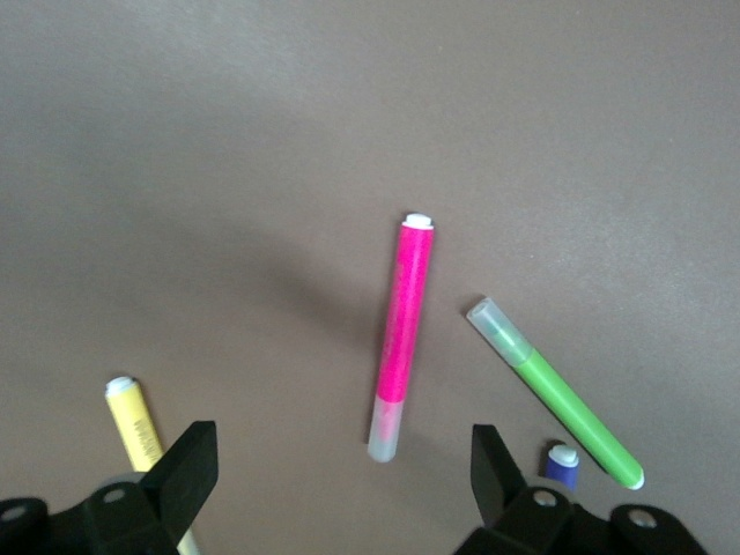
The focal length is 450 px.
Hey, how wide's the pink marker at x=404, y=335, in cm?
1.6 centimeters.
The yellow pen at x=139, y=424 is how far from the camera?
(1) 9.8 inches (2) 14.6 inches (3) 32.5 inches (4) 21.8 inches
1
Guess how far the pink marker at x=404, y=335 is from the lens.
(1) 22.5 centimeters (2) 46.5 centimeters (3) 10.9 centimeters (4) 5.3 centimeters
1
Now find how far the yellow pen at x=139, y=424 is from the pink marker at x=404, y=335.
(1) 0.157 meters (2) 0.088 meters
1
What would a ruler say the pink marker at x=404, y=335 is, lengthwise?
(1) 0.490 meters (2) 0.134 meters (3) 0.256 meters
2
